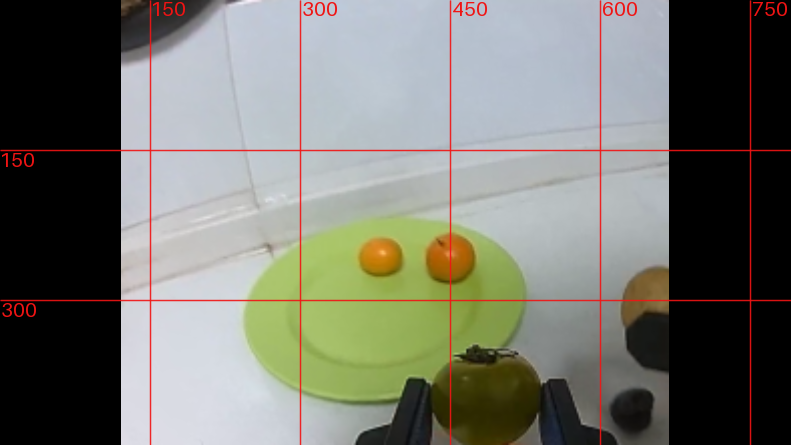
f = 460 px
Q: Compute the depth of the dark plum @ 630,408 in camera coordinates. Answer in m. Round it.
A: 0.22 m.
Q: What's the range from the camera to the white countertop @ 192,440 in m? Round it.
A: 0.26 m.
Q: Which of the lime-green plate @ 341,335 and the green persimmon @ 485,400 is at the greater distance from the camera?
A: The lime-green plate.
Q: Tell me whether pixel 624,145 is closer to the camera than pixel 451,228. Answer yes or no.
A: No.
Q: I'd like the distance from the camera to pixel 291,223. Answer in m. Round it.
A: 0.46 m.
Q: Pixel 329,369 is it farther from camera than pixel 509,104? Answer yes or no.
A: No.
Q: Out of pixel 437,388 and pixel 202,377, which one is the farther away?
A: Pixel 202,377.
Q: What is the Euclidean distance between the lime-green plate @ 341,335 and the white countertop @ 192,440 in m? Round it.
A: 0.14 m.
